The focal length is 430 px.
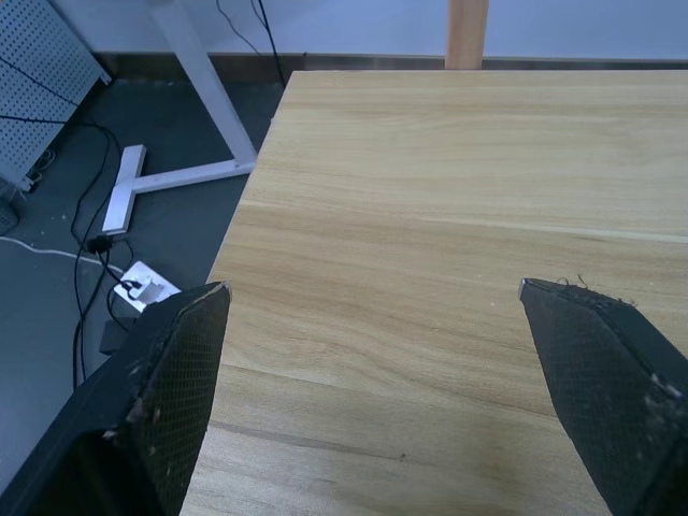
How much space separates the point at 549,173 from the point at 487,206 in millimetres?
36

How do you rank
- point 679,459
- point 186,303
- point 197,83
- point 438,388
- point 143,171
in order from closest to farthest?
point 679,459 → point 186,303 → point 438,388 → point 197,83 → point 143,171

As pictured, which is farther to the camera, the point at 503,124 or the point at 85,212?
the point at 85,212

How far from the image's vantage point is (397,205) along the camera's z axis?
0.684ft

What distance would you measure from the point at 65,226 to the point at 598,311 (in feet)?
4.40

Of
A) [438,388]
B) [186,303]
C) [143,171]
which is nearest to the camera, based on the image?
[186,303]

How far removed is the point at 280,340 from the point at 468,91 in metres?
0.17

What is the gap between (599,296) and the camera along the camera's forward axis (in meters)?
0.08

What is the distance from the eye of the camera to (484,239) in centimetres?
18.9

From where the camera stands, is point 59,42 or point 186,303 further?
point 59,42

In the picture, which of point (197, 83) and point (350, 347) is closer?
point (350, 347)

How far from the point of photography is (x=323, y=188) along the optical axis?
22.4 centimetres

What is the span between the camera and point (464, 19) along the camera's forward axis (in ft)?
0.73

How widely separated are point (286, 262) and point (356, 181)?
0.06m

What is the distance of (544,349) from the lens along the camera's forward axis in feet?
0.31

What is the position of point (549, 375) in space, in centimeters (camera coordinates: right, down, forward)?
(4.6, 2.6, 9.1)

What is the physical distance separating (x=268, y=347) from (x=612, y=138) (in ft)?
0.63

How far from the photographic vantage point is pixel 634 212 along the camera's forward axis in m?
0.18

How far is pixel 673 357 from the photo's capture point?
0.209 ft

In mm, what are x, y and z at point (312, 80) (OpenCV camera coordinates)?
(-18, -115, 273)

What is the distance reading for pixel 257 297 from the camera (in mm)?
193

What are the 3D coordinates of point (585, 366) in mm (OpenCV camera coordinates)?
(45, 20, 76)
